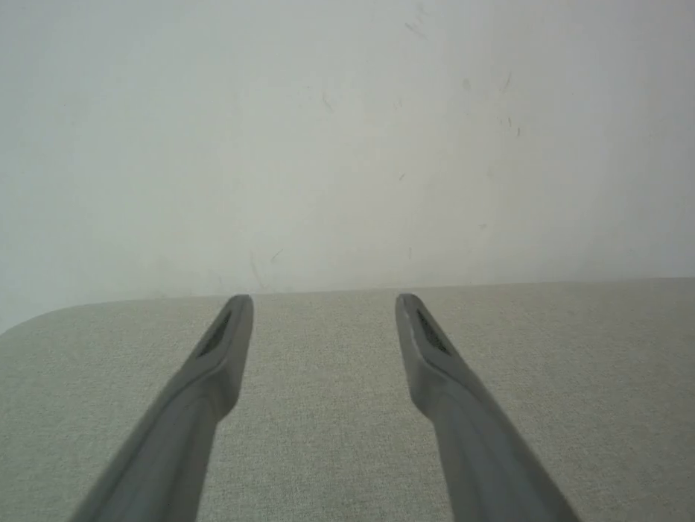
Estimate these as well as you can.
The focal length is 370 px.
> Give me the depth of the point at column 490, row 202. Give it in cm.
Around 61.0 cm.
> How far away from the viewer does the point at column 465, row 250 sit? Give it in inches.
Around 25.4 in.
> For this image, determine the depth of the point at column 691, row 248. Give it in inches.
Around 28.2 in.
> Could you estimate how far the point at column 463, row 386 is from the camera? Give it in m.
Around 0.072 m.
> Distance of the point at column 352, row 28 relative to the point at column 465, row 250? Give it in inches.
Around 15.3 in.
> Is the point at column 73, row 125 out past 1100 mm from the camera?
No.
